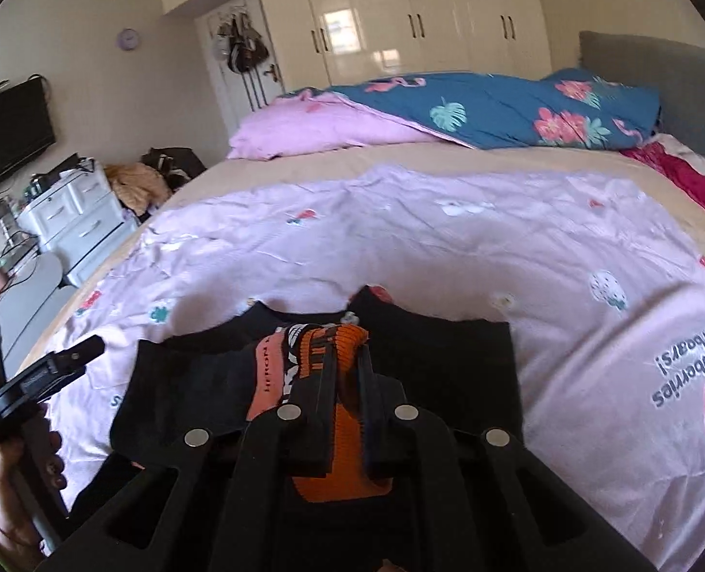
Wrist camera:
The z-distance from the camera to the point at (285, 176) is 83 cm.
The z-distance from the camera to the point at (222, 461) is 6 cm.
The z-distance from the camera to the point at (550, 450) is 16 cm.
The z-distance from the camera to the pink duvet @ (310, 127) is 98 cm.
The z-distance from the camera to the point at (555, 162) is 61 cm.
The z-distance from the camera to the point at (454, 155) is 73 cm.
